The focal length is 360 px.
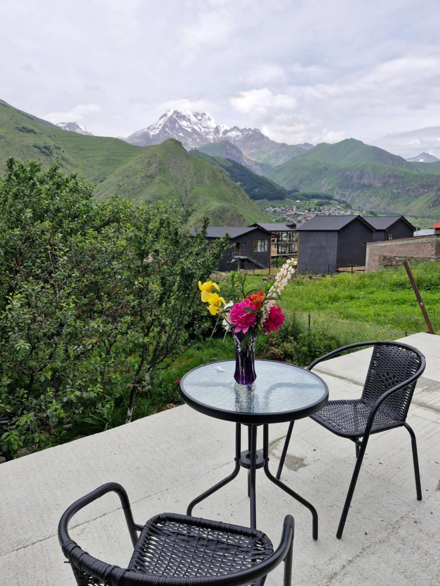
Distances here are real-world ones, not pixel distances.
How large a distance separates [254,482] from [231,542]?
64cm

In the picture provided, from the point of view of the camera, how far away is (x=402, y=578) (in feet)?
5.46

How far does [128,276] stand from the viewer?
12.6 ft

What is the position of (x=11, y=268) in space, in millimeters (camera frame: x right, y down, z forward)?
(-2049, -241, 3566)

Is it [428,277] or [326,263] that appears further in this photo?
[326,263]

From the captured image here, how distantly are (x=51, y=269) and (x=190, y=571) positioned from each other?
306 centimetres

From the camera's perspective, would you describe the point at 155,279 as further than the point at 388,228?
No

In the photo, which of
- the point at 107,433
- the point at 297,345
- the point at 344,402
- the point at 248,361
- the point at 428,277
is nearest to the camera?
the point at 248,361

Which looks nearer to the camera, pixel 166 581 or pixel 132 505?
pixel 166 581

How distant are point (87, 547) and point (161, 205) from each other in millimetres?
3944

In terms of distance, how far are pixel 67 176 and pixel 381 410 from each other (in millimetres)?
4793

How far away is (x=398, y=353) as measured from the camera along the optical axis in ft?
7.86

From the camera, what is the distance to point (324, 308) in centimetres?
979

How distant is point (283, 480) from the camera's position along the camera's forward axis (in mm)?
2367

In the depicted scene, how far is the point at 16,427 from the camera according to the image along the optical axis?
9.78 feet

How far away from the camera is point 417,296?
597 cm

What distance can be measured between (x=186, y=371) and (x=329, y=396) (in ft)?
6.95

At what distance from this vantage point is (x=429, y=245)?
2472 centimetres

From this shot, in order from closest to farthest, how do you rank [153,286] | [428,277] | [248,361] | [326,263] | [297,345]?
[248,361] < [153,286] < [297,345] < [428,277] < [326,263]

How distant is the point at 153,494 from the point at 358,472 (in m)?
1.23

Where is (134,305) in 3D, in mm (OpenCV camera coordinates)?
(-891, 133, 3773)

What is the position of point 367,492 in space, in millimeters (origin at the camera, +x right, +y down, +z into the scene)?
(919, 1248, 2264)

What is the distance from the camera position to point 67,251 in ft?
12.3
